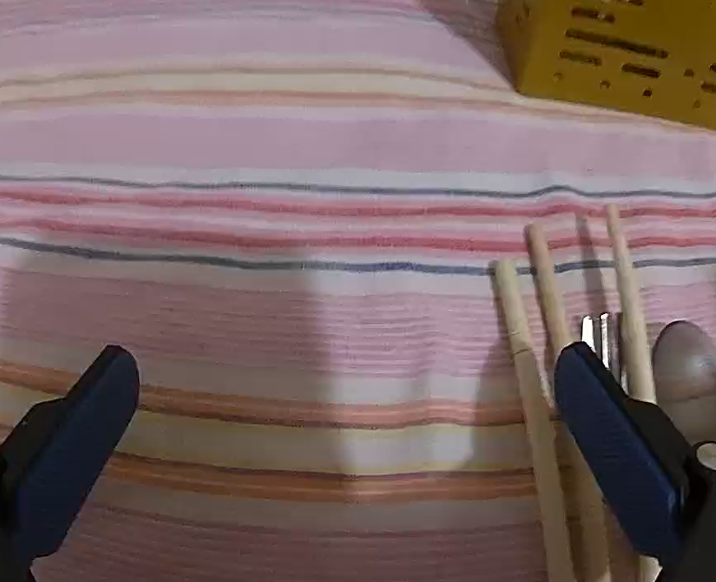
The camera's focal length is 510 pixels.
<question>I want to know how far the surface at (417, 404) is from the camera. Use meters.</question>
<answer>0.126</answer>
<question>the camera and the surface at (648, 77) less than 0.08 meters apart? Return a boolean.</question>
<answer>false</answer>
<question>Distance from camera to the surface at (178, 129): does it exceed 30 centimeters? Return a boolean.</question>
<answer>false</answer>
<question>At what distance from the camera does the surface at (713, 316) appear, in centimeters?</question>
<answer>13.8</answer>
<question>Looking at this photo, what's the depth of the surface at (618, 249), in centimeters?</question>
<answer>14.0</answer>
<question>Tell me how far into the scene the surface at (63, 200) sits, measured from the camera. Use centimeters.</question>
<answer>15.1</answer>
